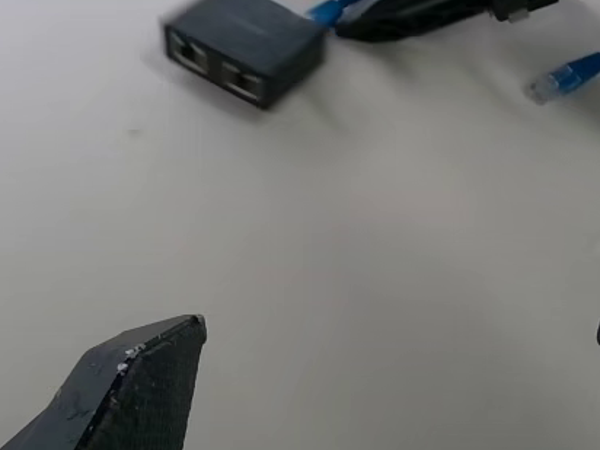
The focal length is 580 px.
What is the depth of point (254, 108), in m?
0.225
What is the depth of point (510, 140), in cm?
23.7
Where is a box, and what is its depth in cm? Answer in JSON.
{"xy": [241, 44], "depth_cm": 22.0}
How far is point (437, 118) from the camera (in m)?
0.236
